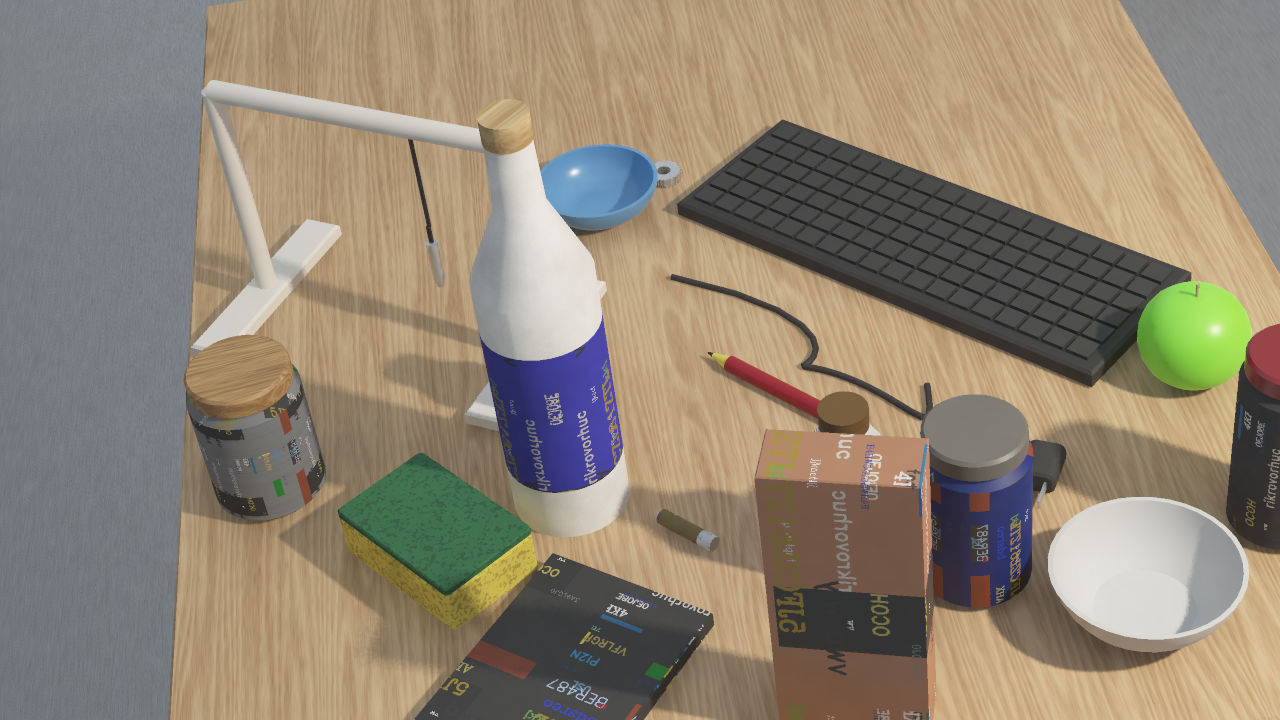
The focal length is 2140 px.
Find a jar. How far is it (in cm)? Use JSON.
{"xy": [254, 427], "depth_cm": 135.5}
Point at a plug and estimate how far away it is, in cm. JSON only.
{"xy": [1046, 466], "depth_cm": 134.9}
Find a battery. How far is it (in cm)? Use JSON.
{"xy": [688, 530], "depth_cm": 135.0}
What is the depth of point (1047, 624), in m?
1.272
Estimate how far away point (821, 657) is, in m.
1.183
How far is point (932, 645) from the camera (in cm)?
119.7
